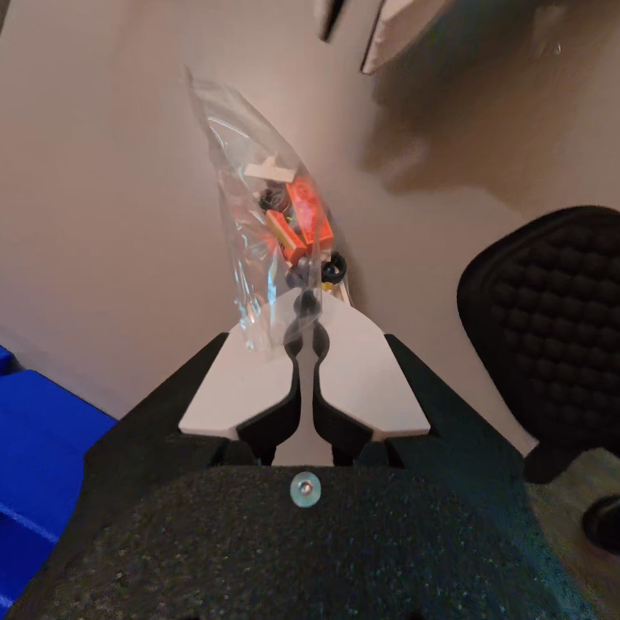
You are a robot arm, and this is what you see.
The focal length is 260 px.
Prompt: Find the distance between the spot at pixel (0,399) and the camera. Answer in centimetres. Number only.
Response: 21.8

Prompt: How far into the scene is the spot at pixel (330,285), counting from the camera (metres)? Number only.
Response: 0.158

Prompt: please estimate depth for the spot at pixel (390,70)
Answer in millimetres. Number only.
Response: 189

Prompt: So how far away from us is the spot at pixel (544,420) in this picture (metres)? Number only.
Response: 0.203

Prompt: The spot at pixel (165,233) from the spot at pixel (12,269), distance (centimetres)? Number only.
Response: 15.8

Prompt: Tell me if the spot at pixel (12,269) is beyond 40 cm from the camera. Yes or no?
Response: No.

